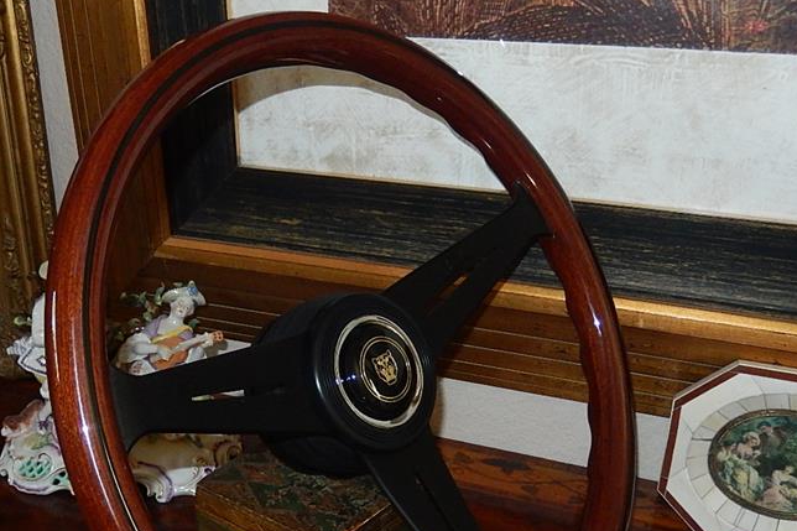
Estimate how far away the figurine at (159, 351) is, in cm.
64.9
